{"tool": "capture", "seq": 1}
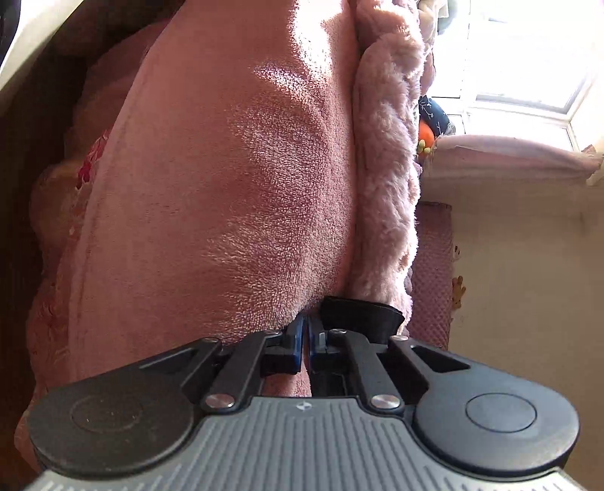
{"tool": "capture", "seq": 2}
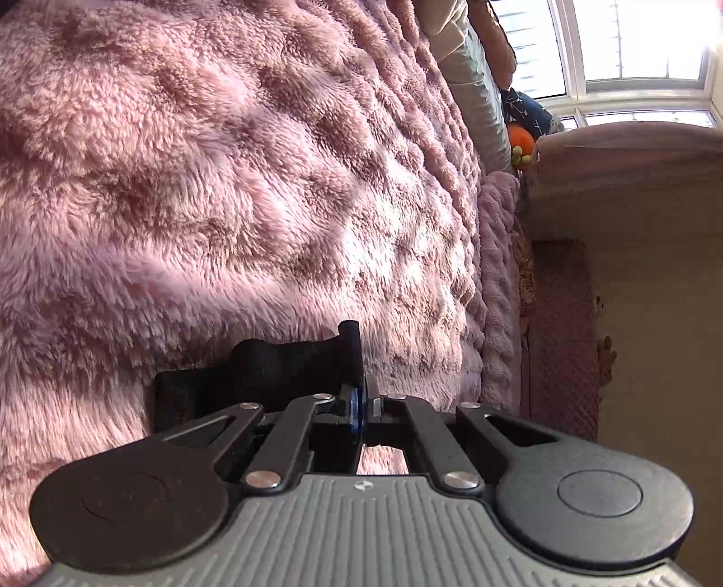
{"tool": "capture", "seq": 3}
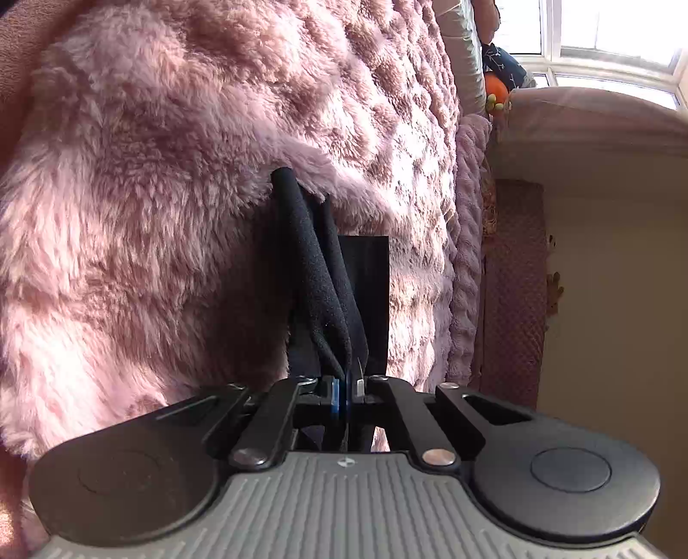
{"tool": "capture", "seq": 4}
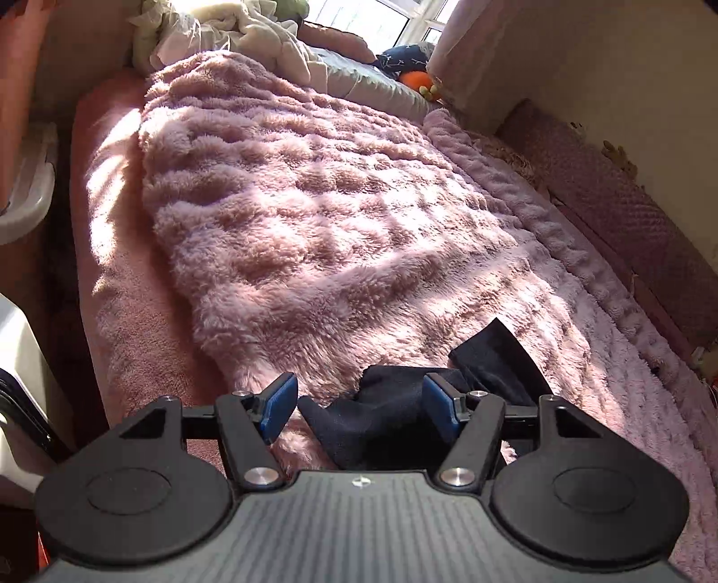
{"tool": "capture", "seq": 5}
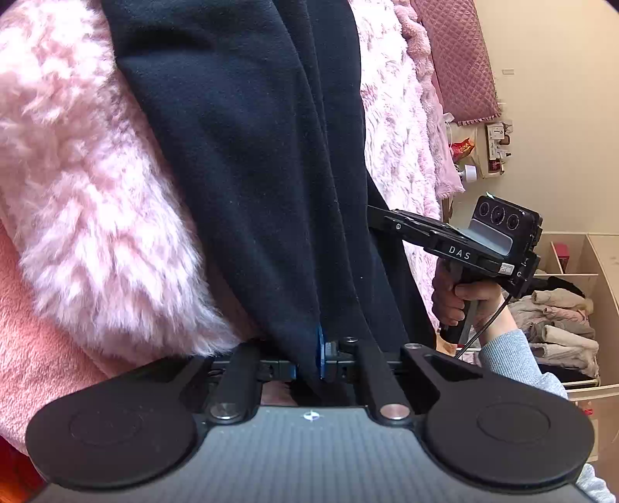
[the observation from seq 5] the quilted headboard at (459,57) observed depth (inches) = 57.1
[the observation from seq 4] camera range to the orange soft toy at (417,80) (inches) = 56.3
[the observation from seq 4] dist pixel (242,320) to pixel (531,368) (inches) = 12.5
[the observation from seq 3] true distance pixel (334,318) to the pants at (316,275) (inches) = 0.8
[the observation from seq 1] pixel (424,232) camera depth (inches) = 89.7
